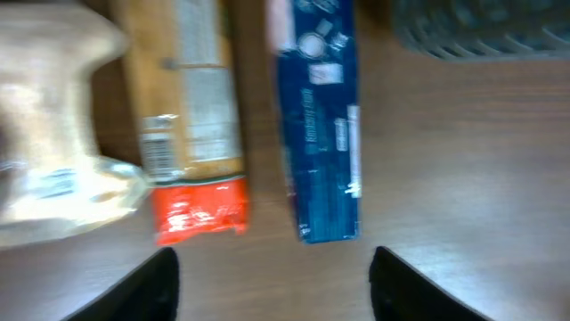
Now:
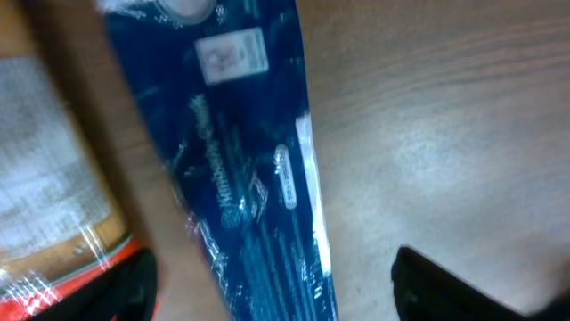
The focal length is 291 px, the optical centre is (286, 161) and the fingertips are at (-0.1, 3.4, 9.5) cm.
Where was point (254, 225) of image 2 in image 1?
[320, 155]
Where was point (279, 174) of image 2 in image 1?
[338, 132]
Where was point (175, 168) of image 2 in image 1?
[287, 119]
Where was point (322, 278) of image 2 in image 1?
[351, 198]
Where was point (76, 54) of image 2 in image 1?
[245, 72]
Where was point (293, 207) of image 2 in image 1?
[341, 150]
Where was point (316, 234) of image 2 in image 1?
[352, 170]
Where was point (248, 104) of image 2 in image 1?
[329, 95]
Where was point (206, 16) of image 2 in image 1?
[317, 56]
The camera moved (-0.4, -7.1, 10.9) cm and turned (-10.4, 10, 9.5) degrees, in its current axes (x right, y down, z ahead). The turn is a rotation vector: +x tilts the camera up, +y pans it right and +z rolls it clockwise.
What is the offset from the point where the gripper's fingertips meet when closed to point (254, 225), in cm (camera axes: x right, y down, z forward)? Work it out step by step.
Same point in image 1: (320, 155)
Lens distortion: small
Corrected for the turn = (320, 155) rotated by (10.4, -10, -9.5) degrees = (263, 100)
Parallax in y = 100 − 225 = -125 px
Pixels from centre = 100 − 161 = -61 px
Depth = (focal length × move down − pixels from centre × move ahead) ÷ parallax = (291 × (-7.1) − (-61) × 10.9) ÷ (-125) = (-2066.1 − (-664.9)) ÷ (-125) = -1401.2 ÷ (-125) = 11.2 cm
Right of the camera = (x − centre x) × depth ÷ focal length = (254 − 286) × 11.2 ÷ 291 = -1.2 cm
Down from the camera = (y − centre y) × depth ÷ focal length = (225 − 161) × 11.2 ÷ 291 = 2.5 cm
From the fingertips = (right, down, depth) − fingertips = (-1.2, 2.5, 11.2) − (-0.1, 3.4, 9.5) = (-1.1, -0.9, 1.7) cm
Between the fingers? no
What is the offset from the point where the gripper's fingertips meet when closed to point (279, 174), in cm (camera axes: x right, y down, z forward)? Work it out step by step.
Same point in image 1: (338, 132)
Lens distortion: small
Corrected for the turn = (338, 132) rotated by (10.4, -10, -9.5) degrees = (278, 74)
Parallax in y = 74 − 174 = -100 px
Pixels from centre = 74 − 161 = -87 px
Depth = (focal length × move down − pixels from centre × move ahead) ÷ parallax = (291 × (-7.1) − (-87) × 10.9) ÷ (-100) = (-2066.1 − (-948.3)) ÷ (-100) = -1117.8 ÷ (-100) = 11.2 cm
Right of the camera = (x − centre x) × depth ÷ focal length = (279 − 286) × 11.2 ÷ 291 = -0.3 cm
Down from the camera = (y − centre y) × depth ÷ focal length = (174 − 161) × 11.2 ÷ 291 = 0.5 cm
From the fingertips = (right, down, depth) − fingertips = (-0.3, 0.5, 11.2) − (-0.1, 3.4, 9.5) = (-0.2, -2.9, 1.7) cm
Between the fingers? no
